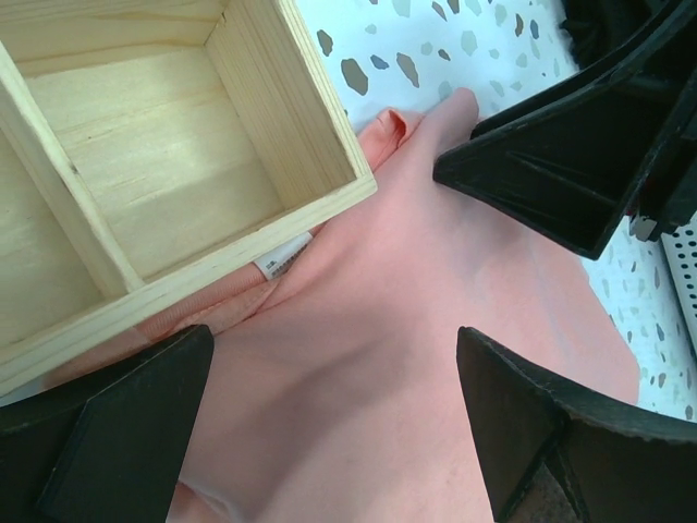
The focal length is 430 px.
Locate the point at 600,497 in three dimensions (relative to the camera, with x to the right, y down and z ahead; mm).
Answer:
(37, 35, 64)

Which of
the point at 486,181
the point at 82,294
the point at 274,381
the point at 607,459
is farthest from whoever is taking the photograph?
the point at 486,181

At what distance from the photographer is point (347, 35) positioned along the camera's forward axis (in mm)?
211

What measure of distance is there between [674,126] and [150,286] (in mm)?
165

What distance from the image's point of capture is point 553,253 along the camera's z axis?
26.5 cm

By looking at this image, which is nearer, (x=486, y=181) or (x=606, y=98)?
(x=606, y=98)

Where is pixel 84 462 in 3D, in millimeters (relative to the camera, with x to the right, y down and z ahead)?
(-51, 37, 78)

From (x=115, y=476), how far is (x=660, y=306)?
479mm

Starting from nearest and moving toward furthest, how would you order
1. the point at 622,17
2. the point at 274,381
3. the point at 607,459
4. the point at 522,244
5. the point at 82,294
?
1. the point at 607,459
2. the point at 82,294
3. the point at 274,381
4. the point at 522,244
5. the point at 622,17

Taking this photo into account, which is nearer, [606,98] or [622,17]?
[606,98]

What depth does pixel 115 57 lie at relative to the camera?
0.141 meters

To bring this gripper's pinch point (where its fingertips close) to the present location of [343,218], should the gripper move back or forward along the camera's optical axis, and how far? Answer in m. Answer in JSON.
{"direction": "forward", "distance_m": 0.025}

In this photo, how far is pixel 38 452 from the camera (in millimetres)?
67

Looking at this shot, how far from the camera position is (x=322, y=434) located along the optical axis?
0.154 meters

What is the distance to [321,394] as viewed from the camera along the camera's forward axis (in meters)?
0.161

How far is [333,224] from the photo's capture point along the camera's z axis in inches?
6.72

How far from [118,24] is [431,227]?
0.140 meters

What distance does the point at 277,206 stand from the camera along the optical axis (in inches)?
6.81

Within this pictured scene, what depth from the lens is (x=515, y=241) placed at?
24.3 cm

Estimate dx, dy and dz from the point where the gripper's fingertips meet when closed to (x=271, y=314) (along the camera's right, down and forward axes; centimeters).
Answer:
(-2.2, -0.6, 0.7)

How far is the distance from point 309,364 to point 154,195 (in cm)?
8.3

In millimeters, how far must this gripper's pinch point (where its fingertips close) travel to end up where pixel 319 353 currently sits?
18

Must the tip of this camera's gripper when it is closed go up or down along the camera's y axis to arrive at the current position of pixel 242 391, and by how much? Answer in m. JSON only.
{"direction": "down", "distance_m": 0.020}

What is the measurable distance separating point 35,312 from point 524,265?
8.87 inches

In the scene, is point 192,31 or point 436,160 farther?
point 436,160

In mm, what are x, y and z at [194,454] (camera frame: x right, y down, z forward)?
(-53, 63, 139)

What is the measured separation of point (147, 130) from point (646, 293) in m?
0.435
